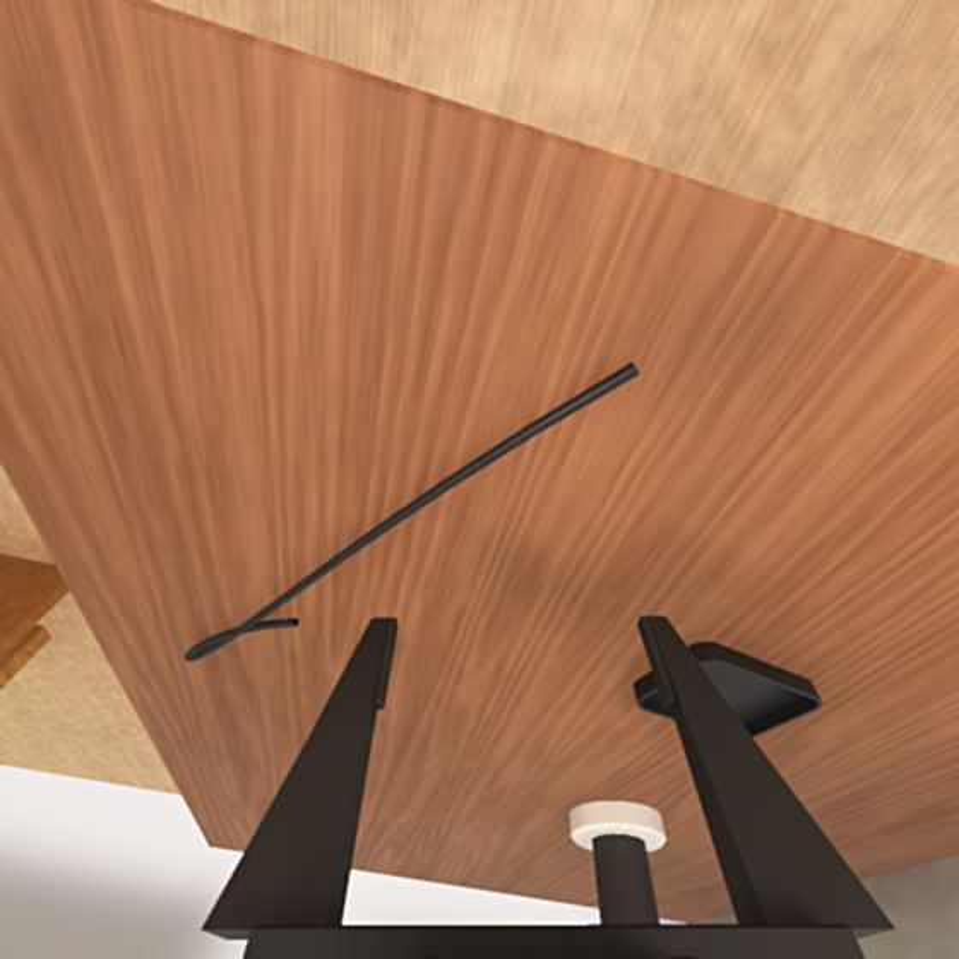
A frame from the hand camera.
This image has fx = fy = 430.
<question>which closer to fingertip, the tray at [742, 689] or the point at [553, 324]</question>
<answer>the point at [553, 324]</answer>
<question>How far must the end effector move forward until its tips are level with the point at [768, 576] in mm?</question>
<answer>63 mm</answer>
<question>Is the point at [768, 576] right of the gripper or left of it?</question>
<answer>right</answer>
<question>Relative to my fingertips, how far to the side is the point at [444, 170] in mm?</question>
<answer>left by 21 mm</answer>
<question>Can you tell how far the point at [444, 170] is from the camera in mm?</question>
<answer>123 mm</answer>
